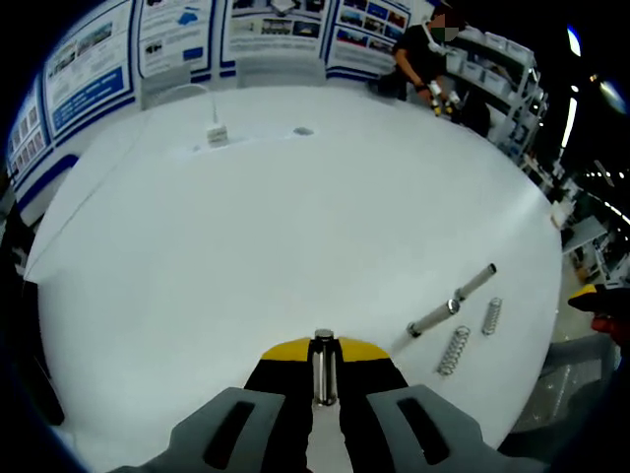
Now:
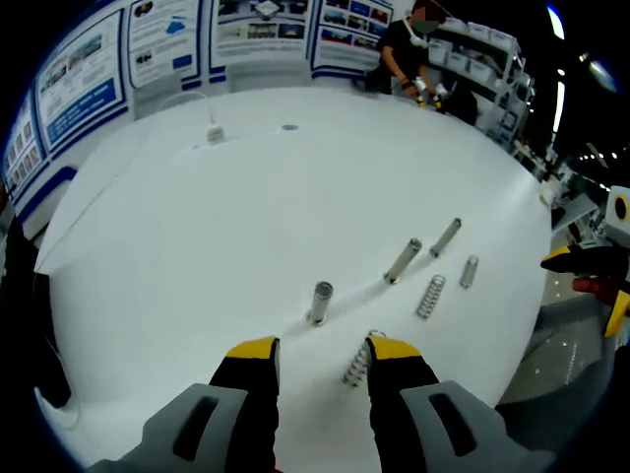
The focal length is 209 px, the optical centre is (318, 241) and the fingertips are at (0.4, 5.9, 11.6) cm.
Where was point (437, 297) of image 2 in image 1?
[461, 350]
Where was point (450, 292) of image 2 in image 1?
[472, 341]
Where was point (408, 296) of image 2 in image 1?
[431, 349]
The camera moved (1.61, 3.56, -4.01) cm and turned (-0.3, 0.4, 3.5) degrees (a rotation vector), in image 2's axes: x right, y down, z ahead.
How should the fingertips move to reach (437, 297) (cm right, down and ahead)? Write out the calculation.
In image 1: (461, 350)
Lens distortion: too large to triangulate
Depth ≈ 18.7 cm
Right of the camera ≈ 12.4 cm
Down from the camera ≈ 5.8 cm
From the fingertips = (right, down, depth) - fingertips = (12.4, 5.8, 18.7) - (0.4, 5.9, 11.6) = (12.0, -0.1, 7.1) cm
Between the fingers? no
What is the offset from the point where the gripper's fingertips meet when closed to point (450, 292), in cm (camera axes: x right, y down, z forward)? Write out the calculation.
In image 1: (472, 341)
Lens distortion: too large to triangulate
Depth ≈ 19.9 cm
Right of the camera ≈ 15.0 cm
Down from the camera ≈ 5.7 cm
From the fingertips = (right, down, depth) - fingertips = (15.0, 5.7, 19.9) - (0.4, 5.9, 11.6) = (14.6, -0.2, 8.3) cm
Between the fingers? no
